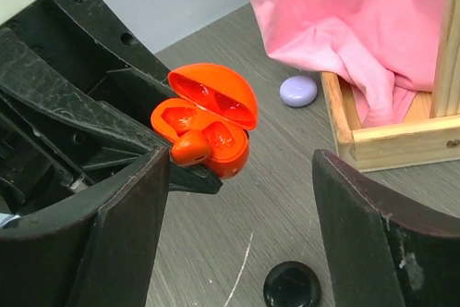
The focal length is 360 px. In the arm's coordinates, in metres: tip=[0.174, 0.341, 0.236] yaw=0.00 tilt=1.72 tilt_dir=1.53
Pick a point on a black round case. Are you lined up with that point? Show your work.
Black round case: pixel (292, 292)
Where the gripper would land if it went straight down: (242, 164)
Offset right in the picture ~ -0.008 m (as if seen from straight overhead; perspective puts the point's pixel right of the landing spot)
Offset up in the picture ~ 0.026 m (as if seen from straight overhead; perspective puts the point's pixel below the landing spot)
Picture right, in the arm's axes = (cos(yaw), sin(yaw)) = (cos(0.00), sin(0.00)) = (1.000, 0.000)
Picture up, in the arm's axes = (-sin(yaw), cos(yaw)) = (0.000, 1.000)
Move = offset right * picture right + offset up * picture up = -0.008 * (1.000, 0.000) + 0.026 * (0.000, 1.000) = (-0.008, 0.026) m
Target = tip + move = (0.174, 0.341) + (-0.008, 0.026) = (0.166, 0.367) m
Length of the move = sqrt((-0.008)**2 + 0.026**2) = 0.027 m
Lined up (within 0.02 m)? 0.027 >= 0.02, so no
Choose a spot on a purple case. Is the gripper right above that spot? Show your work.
Purple case: pixel (298, 91)
Where the gripper would land if it went straight down: (242, 164)
Offset right in the picture ~ 0.027 m
Offset up in the picture ~ 0.267 m
Picture right, in the arm's axes = (cos(yaw), sin(yaw)) = (cos(0.00), sin(0.00)) = (1.000, 0.000)
Picture up, in the arm's axes = (-sin(yaw), cos(yaw)) = (0.000, 1.000)
Move = offset right * picture right + offset up * picture up = 0.027 * (1.000, 0.000) + 0.267 * (0.000, 1.000) = (0.027, 0.267) m
Target = tip + move = (0.174, 0.341) + (0.027, 0.267) = (0.201, 0.608) m
Length of the move = sqrt(0.027**2 + 0.267**2) = 0.268 m
Lined up (within 0.02 m)? 0.268 >= 0.02, so no
